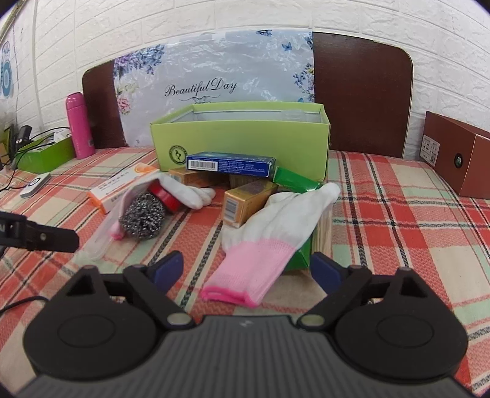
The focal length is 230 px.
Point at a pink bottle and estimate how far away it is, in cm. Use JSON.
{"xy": [80, 130], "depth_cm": 49.9}
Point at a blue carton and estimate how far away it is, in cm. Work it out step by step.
Pixel: (229, 163)
Opposite edges: (185, 159), (272, 167)
Span in the image = sqrt((272 - 185)^2 + (167 - 159)^2) = 87 px
Real span: about 11.3 cm
Distance from the camera = focal length * real span / span in the image = 230 * 11.3 / 87 = 29.9 cm
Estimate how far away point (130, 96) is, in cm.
47.8
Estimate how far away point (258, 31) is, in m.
0.36
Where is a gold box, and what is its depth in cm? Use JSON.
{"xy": [245, 202], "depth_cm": 21.1}
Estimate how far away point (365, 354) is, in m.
0.04
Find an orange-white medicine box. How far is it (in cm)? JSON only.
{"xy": [114, 191], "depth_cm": 29.6}
